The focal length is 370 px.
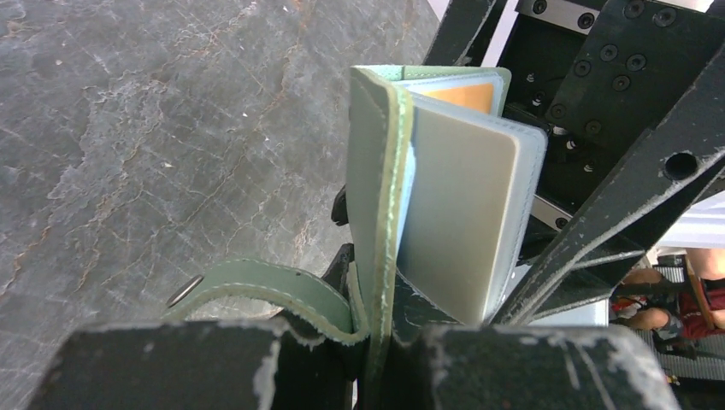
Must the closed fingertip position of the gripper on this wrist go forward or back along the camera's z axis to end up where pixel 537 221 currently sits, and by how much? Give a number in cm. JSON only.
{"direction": "forward", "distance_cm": 2.8}

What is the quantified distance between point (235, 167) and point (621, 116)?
22.9 cm

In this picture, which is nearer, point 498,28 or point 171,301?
point 498,28

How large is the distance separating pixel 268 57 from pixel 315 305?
277 mm

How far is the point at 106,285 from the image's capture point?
0.196 m

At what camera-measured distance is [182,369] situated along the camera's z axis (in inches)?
1.27

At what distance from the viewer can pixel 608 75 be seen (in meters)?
0.138

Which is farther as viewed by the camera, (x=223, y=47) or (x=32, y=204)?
(x=223, y=47)

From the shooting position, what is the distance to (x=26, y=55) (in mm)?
193

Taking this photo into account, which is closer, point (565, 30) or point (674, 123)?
point (674, 123)

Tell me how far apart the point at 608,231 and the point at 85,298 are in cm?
23.5

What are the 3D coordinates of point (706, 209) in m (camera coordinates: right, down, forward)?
(0.293, 0.003, 0.317)

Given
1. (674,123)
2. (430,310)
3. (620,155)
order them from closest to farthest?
(430,310) < (674,123) < (620,155)

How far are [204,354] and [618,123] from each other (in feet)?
0.524

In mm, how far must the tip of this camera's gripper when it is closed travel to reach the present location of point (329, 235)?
166

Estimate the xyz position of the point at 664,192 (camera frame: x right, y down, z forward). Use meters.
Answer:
(0.089, -0.004, 0.109)

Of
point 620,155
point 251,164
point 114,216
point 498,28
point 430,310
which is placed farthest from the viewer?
point 251,164

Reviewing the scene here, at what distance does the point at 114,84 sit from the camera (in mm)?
219

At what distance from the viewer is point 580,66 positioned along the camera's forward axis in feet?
0.465

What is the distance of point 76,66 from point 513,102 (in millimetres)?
238

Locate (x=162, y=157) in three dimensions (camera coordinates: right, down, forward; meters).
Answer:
(-0.129, -0.030, 0.230)

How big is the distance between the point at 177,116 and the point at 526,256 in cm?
22.8

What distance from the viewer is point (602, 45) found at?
0.449 feet

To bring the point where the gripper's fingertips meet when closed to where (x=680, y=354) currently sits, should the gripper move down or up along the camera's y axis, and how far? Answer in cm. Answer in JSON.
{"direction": "down", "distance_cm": 132.3}

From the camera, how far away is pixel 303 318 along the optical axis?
0.077 metres

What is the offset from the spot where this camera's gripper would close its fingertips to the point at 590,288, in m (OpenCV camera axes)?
(0.090, 0.014, -0.003)

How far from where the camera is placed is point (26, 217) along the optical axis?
179 mm
